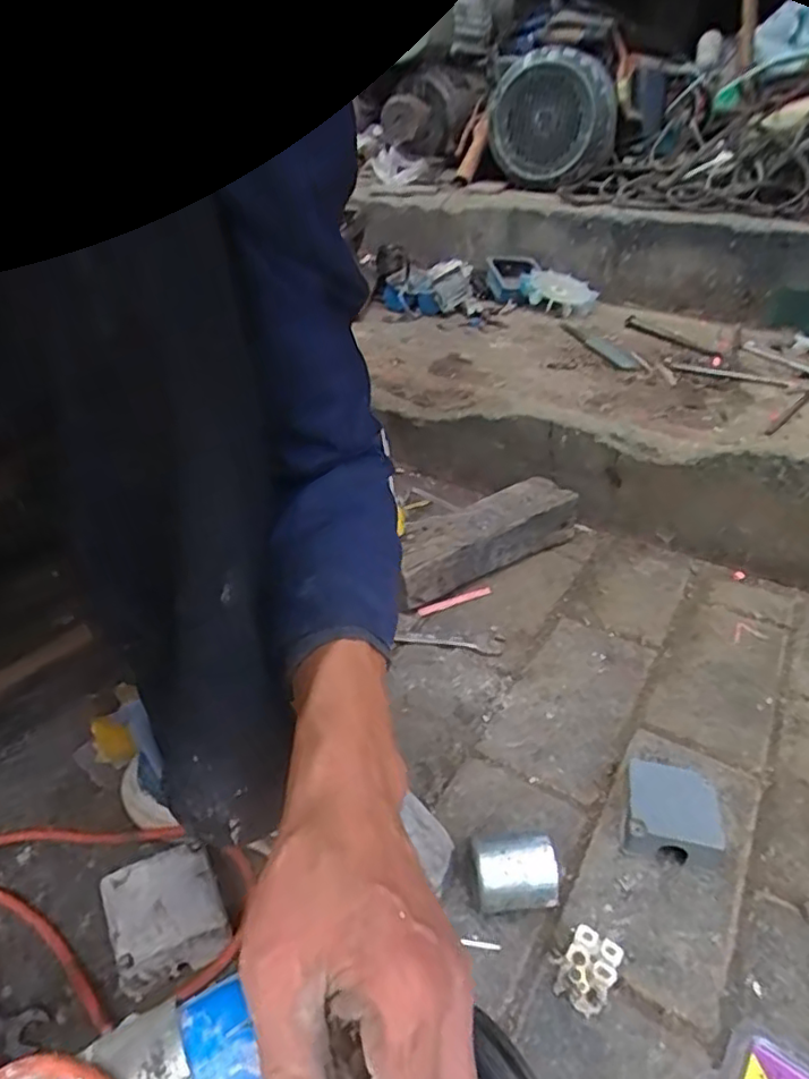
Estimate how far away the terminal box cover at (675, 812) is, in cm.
55.5
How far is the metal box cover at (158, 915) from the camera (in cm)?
47.5
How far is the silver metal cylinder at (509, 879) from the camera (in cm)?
50.6
